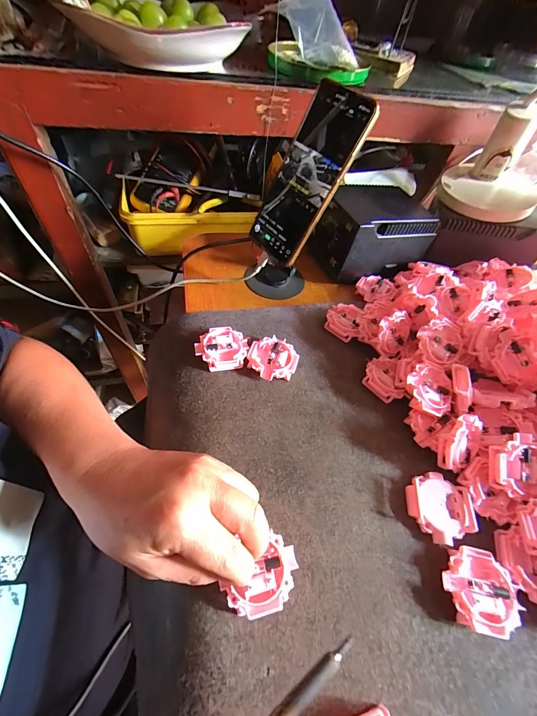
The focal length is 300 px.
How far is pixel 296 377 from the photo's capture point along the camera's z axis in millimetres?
325

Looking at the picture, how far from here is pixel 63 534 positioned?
260 mm

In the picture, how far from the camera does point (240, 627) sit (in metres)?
0.20

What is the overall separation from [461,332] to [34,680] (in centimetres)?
47.7

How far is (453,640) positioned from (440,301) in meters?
0.31

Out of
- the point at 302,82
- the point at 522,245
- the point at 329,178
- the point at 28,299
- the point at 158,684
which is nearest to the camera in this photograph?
the point at 158,684

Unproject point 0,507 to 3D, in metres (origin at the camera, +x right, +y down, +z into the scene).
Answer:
(-0.198, 0.110, 0.214)

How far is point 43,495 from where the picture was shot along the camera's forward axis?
25.3 cm

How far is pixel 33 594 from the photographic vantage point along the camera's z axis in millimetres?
228

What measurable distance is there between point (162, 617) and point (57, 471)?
0.422 feet

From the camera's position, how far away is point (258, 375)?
0.32m

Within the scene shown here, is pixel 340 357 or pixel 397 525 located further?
pixel 340 357

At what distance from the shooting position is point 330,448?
0.919 feet

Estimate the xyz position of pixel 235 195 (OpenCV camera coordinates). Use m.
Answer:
(-0.056, -0.271, 0.515)

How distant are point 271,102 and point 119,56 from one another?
0.550 feet

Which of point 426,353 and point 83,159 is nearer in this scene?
point 426,353

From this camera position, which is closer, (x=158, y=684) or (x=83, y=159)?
(x=158, y=684)

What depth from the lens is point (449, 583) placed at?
0.714 ft

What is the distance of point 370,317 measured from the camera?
35.8 centimetres

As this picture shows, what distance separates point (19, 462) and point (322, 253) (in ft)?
1.39

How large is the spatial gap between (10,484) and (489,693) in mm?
369

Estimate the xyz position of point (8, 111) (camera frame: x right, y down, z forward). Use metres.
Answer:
(-0.280, -0.265, 0.331)

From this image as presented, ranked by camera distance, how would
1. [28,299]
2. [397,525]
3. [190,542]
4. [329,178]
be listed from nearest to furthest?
1. [190,542]
2. [397,525]
3. [329,178]
4. [28,299]
